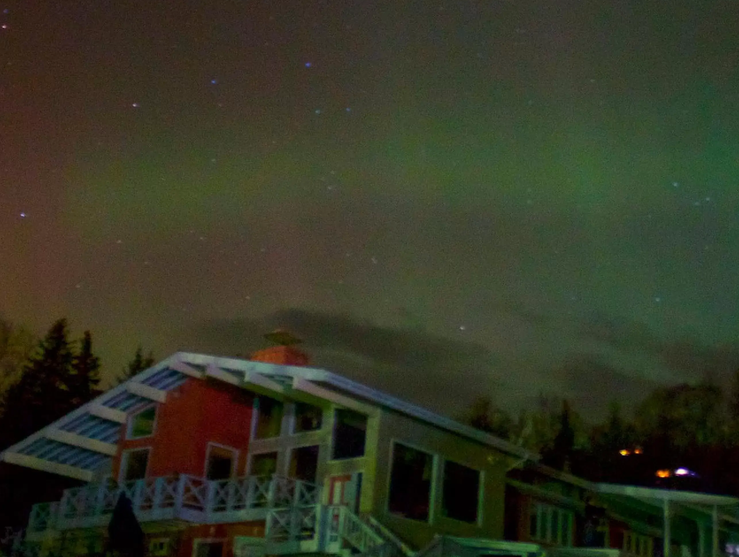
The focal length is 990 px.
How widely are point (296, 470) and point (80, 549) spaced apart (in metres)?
6.67

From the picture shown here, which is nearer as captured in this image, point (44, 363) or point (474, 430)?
point (474, 430)

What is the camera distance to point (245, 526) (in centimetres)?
2416

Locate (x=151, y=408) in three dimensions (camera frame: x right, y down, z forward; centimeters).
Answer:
(-632, 377, 2862)

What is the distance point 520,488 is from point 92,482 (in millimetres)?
12443

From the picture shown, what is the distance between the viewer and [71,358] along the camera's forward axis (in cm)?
5364

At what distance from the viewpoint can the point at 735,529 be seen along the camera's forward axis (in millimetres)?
31966

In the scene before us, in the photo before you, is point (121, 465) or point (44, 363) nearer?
point (121, 465)

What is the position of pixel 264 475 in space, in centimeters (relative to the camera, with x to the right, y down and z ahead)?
(-256, 482, 2409)

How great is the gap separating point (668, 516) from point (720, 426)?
32187 mm

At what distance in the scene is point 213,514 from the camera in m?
24.4

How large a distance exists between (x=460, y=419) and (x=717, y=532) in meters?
37.5

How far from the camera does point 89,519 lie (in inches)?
1035

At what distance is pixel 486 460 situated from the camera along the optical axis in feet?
88.8

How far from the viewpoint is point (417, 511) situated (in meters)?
24.8

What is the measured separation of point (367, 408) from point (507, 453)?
209 inches

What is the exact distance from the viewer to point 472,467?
26.5m

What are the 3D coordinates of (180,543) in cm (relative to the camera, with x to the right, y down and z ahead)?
(-482, 675, 2508)

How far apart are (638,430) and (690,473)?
22997mm

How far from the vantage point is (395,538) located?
21.8 m

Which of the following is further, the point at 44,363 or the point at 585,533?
the point at 44,363
